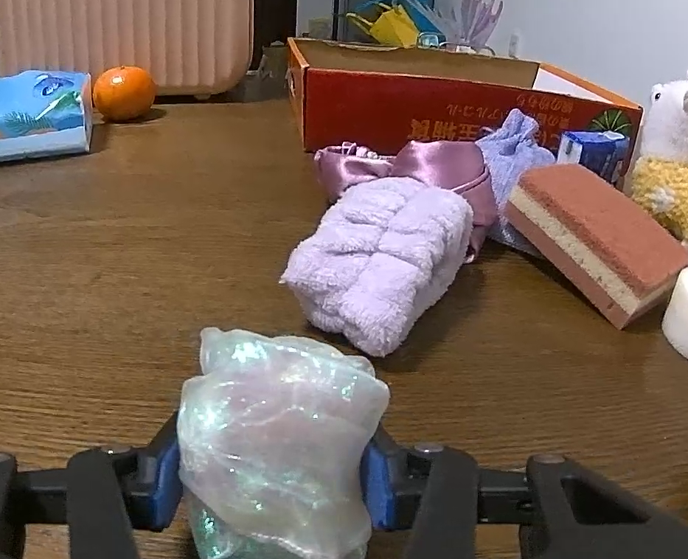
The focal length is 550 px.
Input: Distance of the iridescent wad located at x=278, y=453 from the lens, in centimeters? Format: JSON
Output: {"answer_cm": 11.1}
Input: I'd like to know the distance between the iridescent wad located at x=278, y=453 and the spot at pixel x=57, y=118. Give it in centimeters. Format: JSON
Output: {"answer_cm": 38.7}
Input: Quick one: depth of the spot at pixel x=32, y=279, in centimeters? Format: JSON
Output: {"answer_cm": 25.2}
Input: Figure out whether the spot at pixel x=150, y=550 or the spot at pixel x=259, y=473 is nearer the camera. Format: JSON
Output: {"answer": "spot at pixel x=259, y=473"}
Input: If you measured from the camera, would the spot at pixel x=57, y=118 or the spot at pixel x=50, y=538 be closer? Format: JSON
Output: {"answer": "spot at pixel x=50, y=538"}
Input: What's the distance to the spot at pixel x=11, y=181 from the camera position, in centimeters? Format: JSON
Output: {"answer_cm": 36.2}
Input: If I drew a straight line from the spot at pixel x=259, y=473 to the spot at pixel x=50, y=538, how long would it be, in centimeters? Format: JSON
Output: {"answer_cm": 8.0}
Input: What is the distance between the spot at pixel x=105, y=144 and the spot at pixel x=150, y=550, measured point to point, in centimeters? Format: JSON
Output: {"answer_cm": 39.4}
